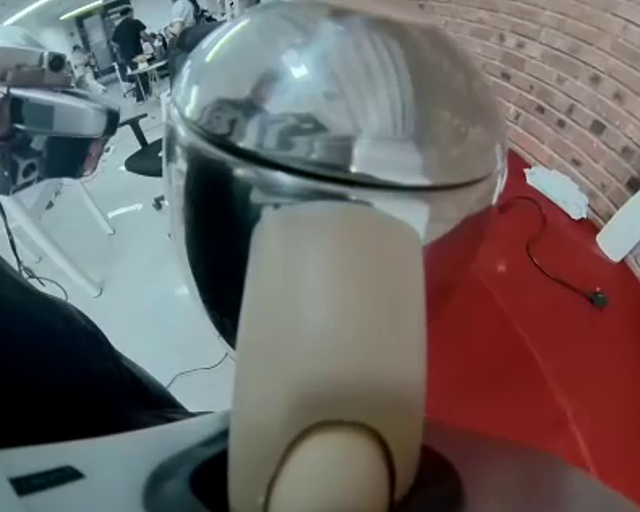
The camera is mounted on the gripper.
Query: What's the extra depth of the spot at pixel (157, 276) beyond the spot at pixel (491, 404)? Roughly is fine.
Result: around 90 centimeters
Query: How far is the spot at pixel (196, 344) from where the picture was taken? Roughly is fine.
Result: around 96 centimeters
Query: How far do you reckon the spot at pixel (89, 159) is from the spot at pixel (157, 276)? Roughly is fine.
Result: around 121 centimeters
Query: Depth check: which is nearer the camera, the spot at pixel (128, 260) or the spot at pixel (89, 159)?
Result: the spot at pixel (89, 159)
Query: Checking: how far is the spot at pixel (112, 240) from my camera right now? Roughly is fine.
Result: around 132 centimeters
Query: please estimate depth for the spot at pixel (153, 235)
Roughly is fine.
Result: around 135 centimeters
